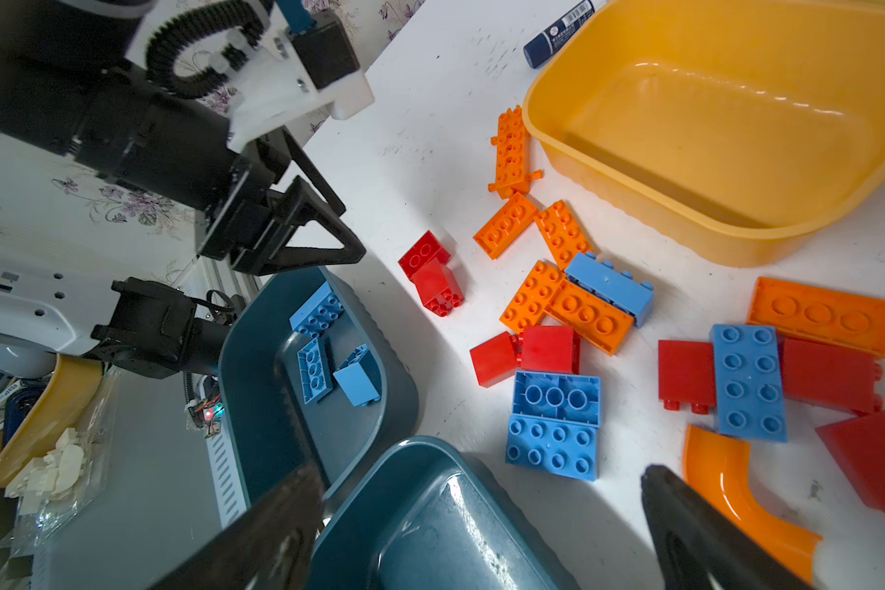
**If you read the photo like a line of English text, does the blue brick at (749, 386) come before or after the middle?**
after

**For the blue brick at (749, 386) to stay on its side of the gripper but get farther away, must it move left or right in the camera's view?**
right

